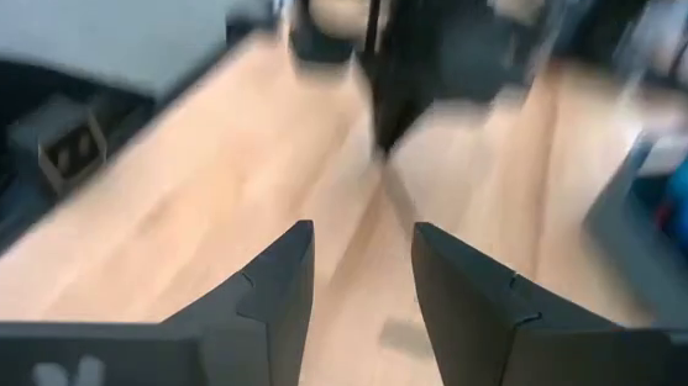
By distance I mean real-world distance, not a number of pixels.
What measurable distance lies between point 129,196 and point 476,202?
27.7cm

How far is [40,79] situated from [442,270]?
64.3cm

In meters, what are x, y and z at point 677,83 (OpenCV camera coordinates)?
(0.409, -0.135, 0.499)

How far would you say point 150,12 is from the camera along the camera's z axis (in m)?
1.819

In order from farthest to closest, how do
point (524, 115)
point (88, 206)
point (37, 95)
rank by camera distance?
point (37, 95) → point (524, 115) → point (88, 206)

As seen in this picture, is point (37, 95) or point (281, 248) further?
point (37, 95)

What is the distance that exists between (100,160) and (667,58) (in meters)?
0.644

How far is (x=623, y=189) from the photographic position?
0.964 ft

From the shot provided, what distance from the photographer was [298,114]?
0.375 meters

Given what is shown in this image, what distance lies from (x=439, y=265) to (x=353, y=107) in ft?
1.062

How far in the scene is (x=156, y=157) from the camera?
315 millimetres

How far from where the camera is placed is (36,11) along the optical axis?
5.556 ft

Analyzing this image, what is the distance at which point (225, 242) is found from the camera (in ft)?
0.920

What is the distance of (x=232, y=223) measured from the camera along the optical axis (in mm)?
291

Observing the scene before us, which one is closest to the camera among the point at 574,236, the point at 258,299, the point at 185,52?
the point at 258,299

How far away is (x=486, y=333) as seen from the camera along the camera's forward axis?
6.7 cm

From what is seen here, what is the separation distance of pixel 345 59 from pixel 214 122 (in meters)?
0.150

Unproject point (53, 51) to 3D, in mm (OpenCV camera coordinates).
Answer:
(-1165, -570, 1550)

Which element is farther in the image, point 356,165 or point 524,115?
point 524,115

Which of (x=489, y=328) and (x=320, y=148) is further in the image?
(x=320, y=148)

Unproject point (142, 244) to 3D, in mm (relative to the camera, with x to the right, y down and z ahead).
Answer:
(-138, 35, 268)

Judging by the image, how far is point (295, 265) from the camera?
77mm

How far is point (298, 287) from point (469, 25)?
7.53 inches
